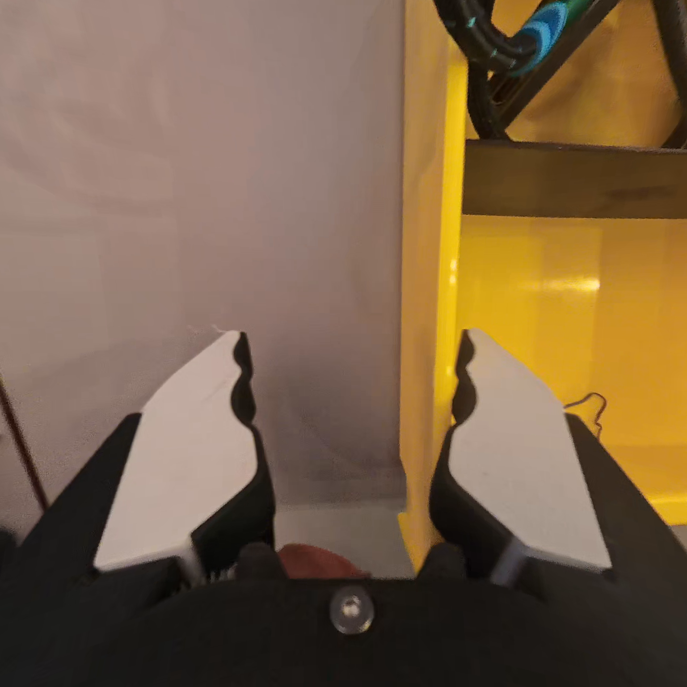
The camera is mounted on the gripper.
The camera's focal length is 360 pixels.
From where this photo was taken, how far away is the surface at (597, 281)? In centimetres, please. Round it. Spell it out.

Twenty centimetres

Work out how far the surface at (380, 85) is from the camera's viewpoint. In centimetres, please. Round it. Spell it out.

Eighteen centimetres

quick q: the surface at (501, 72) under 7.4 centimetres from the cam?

No

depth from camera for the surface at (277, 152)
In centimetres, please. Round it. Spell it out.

Eighteen centimetres

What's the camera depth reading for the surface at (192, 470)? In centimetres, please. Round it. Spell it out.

Seven centimetres

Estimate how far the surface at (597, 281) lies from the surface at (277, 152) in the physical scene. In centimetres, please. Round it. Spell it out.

Eighteen centimetres

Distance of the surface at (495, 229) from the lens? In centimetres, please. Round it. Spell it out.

Nineteen centimetres

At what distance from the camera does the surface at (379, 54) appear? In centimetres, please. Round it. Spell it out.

Eighteen centimetres

